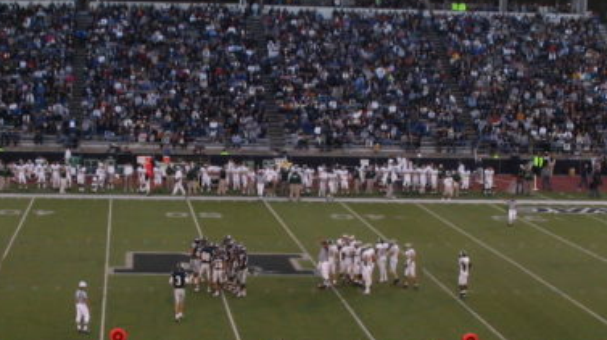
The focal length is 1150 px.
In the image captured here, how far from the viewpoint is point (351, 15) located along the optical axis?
2348 inches

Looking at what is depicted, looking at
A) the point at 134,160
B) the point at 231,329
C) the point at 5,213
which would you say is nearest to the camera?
the point at 231,329

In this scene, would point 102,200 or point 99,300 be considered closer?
point 99,300

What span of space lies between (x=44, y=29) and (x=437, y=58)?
62.6 feet

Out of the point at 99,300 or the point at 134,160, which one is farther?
the point at 134,160

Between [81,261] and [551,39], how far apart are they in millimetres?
36465

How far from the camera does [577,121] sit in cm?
5167

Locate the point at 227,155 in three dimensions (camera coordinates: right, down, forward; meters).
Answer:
(-2.96, -0.57, 45.21)

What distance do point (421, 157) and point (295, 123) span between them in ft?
18.9

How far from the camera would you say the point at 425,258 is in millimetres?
30970

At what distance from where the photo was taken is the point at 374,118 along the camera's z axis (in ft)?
164

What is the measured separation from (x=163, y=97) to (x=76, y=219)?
52.2 ft

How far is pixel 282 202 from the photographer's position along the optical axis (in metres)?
40.2

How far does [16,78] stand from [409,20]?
814 inches

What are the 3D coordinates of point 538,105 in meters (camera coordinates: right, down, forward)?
(10.46, -2.90, 52.62)

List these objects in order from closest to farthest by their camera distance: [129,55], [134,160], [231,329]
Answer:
[231,329], [134,160], [129,55]

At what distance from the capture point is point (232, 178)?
136 feet

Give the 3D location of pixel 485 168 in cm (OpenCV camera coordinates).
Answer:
(708, -8, 4598)

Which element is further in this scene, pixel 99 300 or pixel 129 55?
pixel 129 55

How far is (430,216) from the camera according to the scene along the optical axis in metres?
38.1

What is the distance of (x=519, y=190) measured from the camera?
147 feet

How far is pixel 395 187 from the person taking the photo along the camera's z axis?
4347 centimetres

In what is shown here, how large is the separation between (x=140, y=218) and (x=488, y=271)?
441 inches
